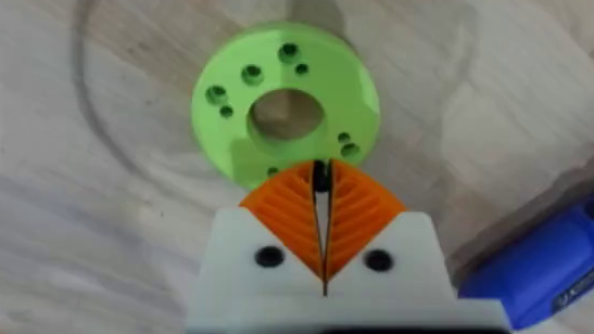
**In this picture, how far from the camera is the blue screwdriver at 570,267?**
Around 217 mm

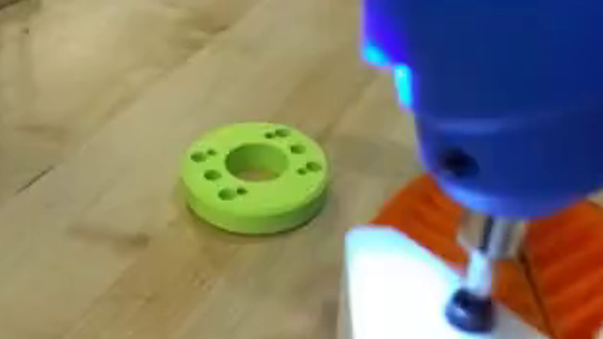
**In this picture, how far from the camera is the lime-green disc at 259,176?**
Around 436 mm

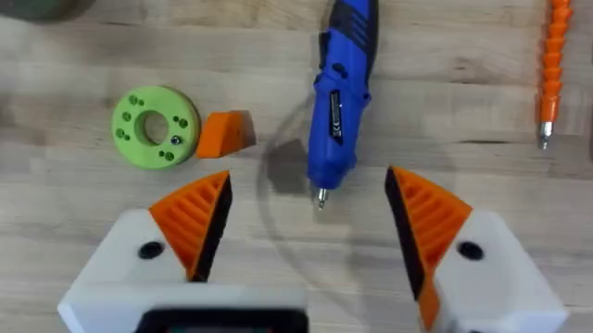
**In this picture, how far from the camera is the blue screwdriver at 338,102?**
Around 315 mm

